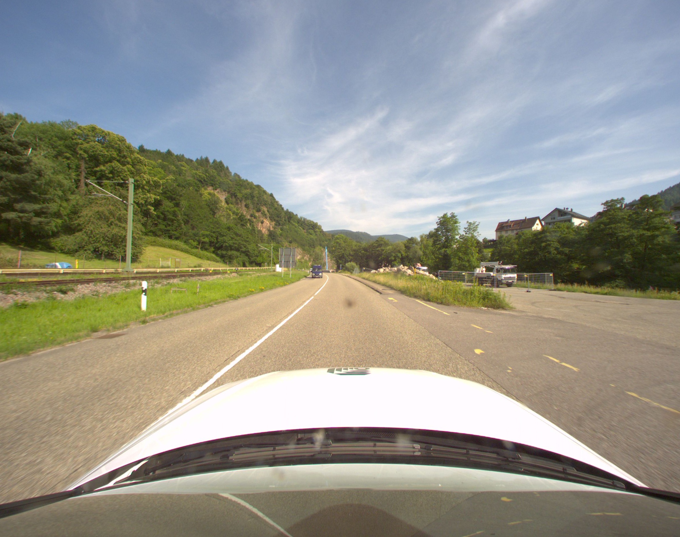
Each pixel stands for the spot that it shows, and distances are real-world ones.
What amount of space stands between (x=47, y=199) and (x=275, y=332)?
5168 cm

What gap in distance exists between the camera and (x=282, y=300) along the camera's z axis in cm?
1399

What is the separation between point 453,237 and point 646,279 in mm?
42006

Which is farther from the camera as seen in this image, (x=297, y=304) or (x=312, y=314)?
(x=297, y=304)

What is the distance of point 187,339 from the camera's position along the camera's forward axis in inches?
238

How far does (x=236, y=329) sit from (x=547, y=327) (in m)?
8.98

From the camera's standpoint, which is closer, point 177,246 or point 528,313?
point 528,313

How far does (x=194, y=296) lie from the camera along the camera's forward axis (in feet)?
45.1

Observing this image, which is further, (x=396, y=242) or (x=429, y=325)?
(x=396, y=242)

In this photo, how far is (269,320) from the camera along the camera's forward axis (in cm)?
825

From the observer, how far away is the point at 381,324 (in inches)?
286

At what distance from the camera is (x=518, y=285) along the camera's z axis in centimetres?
3593

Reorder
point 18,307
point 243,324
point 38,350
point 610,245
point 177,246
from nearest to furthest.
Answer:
point 38,350 < point 243,324 < point 18,307 < point 610,245 < point 177,246

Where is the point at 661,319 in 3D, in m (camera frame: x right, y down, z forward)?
(13.76, 2.14, 10.85)

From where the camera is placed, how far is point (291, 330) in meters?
6.78

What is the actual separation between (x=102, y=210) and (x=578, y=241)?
107871mm

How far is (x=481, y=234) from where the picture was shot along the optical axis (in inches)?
1942

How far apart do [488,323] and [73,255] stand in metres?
59.9

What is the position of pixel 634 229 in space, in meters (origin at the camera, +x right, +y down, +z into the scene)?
(64.46, -8.34, 55.72)

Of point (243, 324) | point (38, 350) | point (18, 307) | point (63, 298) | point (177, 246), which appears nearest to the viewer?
point (38, 350)

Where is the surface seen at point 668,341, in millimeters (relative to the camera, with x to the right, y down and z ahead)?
(8294, 1827, 6395)

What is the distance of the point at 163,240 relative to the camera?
255 feet

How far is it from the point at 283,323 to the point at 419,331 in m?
3.85
